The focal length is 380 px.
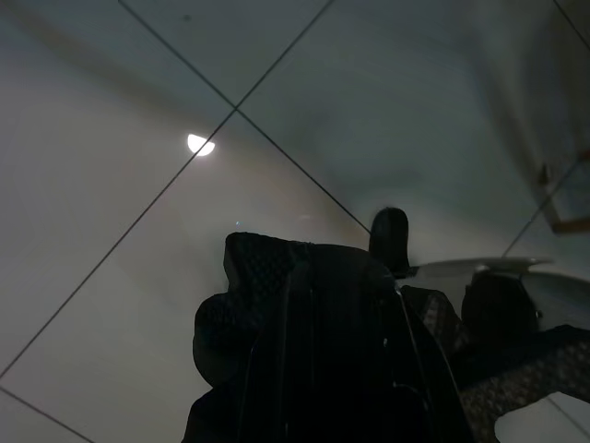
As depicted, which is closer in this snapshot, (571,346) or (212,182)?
(571,346)

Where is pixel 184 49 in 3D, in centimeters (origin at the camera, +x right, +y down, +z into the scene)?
(-19.2, -27.9, 61.8)

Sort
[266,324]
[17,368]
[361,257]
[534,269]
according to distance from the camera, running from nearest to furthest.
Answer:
1. [266,324]
2. [361,257]
3. [534,269]
4. [17,368]

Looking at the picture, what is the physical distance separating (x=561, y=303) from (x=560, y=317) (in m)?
0.013

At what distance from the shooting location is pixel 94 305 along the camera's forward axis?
61.8 centimetres

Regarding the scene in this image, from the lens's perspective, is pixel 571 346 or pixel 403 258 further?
pixel 403 258

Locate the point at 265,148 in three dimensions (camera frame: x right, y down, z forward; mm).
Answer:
(-60, -120, 645)

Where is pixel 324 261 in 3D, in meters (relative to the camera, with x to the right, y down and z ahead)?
(0.007, 0.013, 0.117)

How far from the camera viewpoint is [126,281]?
0.624 metres

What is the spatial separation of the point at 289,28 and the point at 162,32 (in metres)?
0.212

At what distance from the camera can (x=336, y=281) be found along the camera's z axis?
10.4 cm

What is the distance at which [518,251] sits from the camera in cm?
75.4

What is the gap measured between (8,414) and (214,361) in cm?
71.4

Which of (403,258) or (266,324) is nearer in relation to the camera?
(266,324)

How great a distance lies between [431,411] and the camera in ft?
0.210

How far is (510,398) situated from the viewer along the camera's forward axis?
0.312ft

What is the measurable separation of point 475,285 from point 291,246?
1.113 ft

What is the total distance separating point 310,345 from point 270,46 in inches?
25.65

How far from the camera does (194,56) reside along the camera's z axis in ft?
2.036

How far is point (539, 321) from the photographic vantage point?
33.4cm

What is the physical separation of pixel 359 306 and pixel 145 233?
0.592 metres

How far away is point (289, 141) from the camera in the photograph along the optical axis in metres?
0.650

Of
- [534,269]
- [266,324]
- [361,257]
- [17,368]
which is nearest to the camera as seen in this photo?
[266,324]
